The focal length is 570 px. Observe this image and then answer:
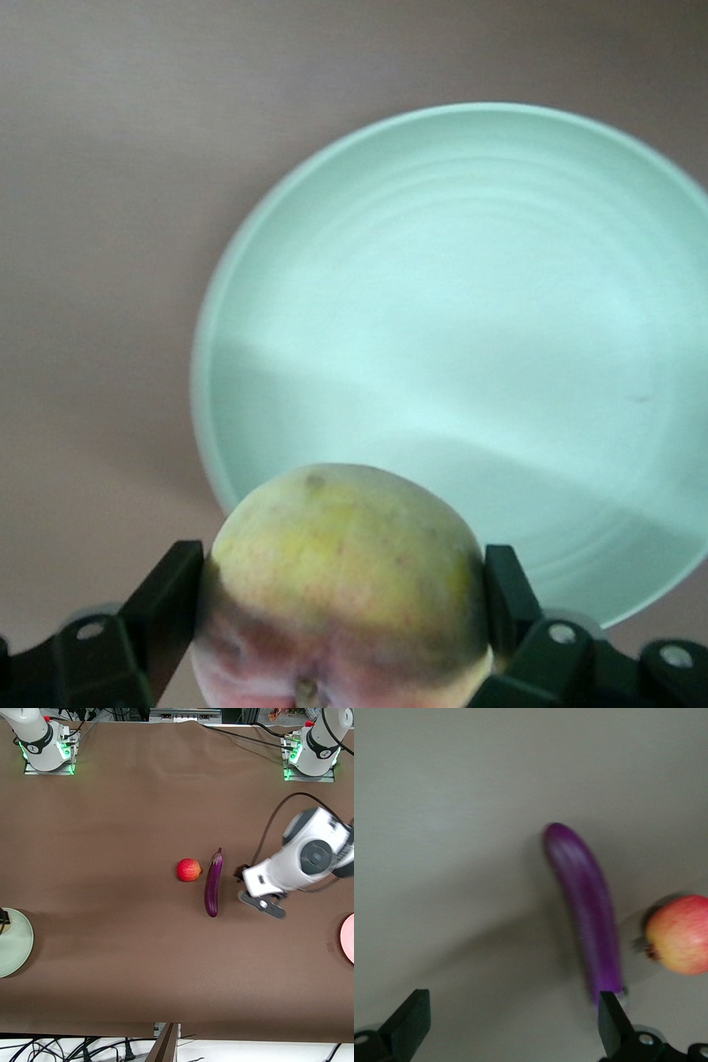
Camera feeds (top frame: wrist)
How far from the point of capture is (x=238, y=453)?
0.248m

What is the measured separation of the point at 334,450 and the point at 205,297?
8.8 cm

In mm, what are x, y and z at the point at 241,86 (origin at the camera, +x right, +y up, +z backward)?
(-46, 109, -234)

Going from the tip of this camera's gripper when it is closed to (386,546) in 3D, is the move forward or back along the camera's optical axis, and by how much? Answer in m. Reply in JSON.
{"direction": "back", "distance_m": 0.026}

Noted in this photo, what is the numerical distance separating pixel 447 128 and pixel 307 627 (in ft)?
0.583

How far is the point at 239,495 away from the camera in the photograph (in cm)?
24.9

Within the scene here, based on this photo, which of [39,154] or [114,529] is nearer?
[39,154]

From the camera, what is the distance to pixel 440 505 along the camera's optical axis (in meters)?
0.155

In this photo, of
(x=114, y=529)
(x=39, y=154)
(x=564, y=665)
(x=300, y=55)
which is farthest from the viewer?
(x=114, y=529)

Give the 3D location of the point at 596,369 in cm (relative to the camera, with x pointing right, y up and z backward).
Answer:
(10.2, -0.7, -23.4)

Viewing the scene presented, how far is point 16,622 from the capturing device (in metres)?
0.301

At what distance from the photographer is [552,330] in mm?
234

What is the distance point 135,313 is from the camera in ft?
0.850

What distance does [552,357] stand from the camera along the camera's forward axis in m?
0.236

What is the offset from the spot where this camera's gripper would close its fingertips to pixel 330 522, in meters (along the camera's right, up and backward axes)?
(-0.004, 0.018, 0.022)

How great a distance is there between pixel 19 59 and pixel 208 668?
9.75 inches

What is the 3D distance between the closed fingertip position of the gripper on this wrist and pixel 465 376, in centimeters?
10.6

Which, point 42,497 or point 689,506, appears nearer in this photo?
point 689,506

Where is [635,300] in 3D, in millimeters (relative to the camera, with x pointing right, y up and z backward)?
(115, 22, -227)

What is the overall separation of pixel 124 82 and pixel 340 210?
4.11 inches

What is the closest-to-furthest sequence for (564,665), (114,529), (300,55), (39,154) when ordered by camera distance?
(564,665) → (300,55) → (39,154) → (114,529)

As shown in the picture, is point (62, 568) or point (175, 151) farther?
point (62, 568)

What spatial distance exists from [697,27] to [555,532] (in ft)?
0.690

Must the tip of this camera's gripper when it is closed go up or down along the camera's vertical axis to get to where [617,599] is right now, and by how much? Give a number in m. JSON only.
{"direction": "down", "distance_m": 0.045}

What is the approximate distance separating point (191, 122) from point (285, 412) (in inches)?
5.02

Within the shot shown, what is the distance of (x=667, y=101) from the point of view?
213 mm

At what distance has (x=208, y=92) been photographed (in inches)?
9.30
